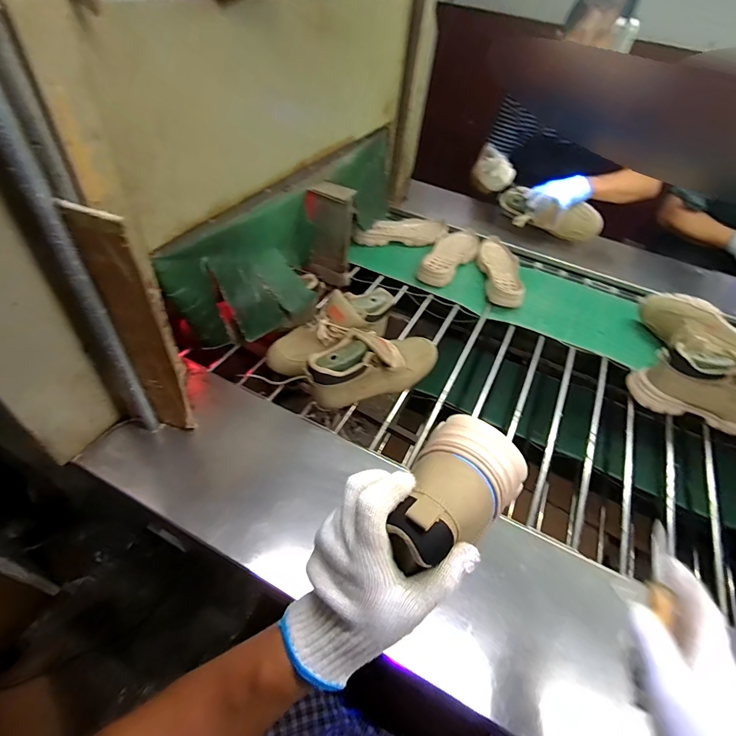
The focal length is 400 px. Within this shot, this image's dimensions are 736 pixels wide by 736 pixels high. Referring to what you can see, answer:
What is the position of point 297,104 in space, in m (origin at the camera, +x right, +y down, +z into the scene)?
(-0.117, -0.435, 0.665)

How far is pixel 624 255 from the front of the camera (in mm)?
1559

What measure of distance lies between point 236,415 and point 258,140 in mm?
456

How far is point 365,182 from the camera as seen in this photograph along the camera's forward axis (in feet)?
3.414

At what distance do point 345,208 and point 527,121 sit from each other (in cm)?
82.5

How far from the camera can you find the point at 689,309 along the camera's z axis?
0.898 meters

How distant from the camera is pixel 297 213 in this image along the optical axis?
82.2cm

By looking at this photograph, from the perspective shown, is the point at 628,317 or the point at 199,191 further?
the point at 628,317

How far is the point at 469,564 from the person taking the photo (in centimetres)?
30.8

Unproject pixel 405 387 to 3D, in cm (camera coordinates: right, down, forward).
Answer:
(7.3, 3.8, 77.4)

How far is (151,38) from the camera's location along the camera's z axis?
1.424ft

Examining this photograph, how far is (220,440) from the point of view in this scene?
2.387 feet

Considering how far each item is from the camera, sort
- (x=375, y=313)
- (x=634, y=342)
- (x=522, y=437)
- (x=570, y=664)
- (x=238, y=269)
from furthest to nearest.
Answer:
1. (x=522, y=437)
2. (x=634, y=342)
3. (x=375, y=313)
4. (x=238, y=269)
5. (x=570, y=664)

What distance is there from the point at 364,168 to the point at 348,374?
622 mm

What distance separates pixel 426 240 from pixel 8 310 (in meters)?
0.954

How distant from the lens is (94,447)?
0.589 metres

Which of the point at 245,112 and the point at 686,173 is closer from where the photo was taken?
the point at 245,112

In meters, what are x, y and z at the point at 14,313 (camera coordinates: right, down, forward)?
(-0.379, -0.058, 0.433)

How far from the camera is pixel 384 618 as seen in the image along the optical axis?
0.292 m

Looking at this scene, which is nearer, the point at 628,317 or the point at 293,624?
the point at 293,624

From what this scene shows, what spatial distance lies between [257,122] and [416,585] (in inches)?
25.67

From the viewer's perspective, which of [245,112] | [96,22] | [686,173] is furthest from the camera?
[686,173]

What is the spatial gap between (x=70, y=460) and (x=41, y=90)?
0.454 m
